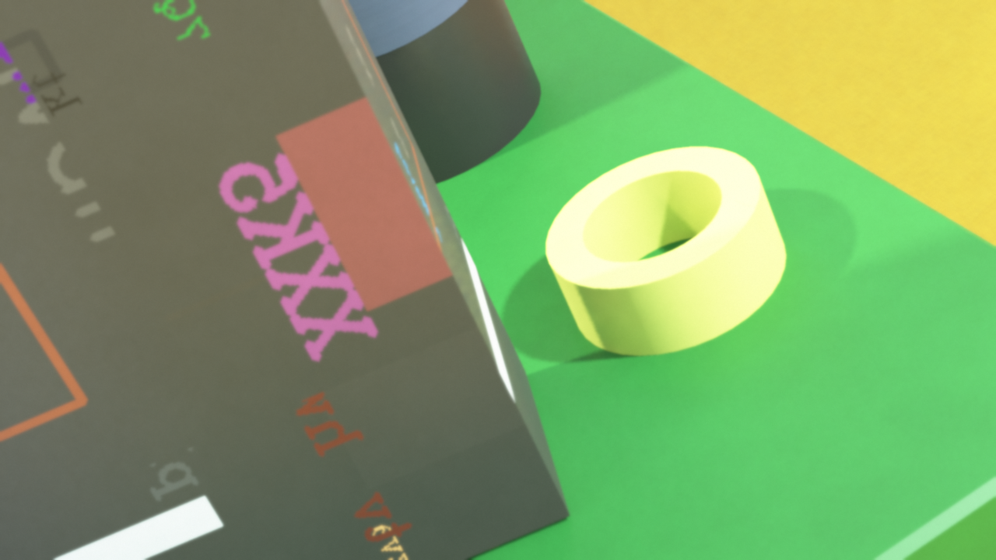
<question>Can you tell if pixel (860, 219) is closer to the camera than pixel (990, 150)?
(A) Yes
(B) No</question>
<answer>(A) Yes</answer>
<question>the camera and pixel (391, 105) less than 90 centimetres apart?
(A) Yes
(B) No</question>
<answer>(A) Yes</answer>
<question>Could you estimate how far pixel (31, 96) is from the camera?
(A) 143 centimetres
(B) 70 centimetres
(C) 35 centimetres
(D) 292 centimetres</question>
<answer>(C) 35 centimetres</answer>
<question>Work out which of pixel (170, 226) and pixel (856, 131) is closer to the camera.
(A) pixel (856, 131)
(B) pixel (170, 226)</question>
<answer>(B) pixel (170, 226)</answer>
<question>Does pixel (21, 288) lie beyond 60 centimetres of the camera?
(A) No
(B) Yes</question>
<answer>(A) No</answer>
